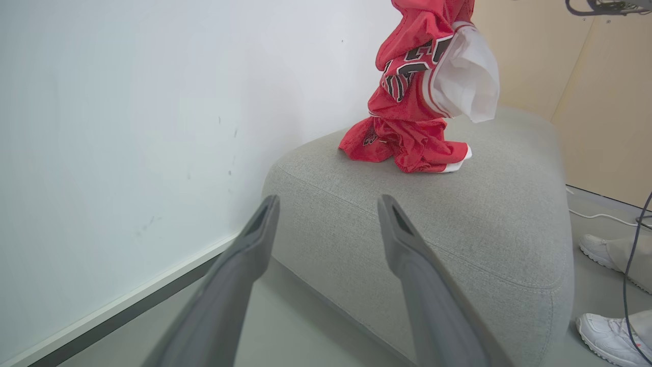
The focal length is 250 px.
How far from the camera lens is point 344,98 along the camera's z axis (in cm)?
83.2

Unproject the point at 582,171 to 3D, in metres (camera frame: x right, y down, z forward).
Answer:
(1.243, -0.111, 1.146)

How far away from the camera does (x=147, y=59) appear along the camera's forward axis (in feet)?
1.282

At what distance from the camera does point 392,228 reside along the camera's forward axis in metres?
0.096

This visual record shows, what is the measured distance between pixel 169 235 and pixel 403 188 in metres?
0.496

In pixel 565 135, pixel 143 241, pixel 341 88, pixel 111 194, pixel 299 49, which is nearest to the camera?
pixel 111 194

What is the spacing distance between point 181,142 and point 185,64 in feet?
0.475

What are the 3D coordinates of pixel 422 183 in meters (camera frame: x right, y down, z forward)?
(0.162, -0.018, 0.423)

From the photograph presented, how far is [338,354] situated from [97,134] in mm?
596

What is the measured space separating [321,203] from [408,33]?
10.93 inches

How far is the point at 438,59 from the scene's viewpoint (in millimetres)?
297

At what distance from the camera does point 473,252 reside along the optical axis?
1.079 feet

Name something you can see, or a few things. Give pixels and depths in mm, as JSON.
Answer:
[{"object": "seat", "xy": [433, 219], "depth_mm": 365}, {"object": "clothing", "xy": [412, 102], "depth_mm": 367}]

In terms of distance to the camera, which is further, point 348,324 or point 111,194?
point 348,324

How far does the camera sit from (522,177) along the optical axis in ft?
1.502

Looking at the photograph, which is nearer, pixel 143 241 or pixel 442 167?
pixel 442 167

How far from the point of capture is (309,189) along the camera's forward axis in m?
0.454

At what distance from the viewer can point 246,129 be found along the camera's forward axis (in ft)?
1.923
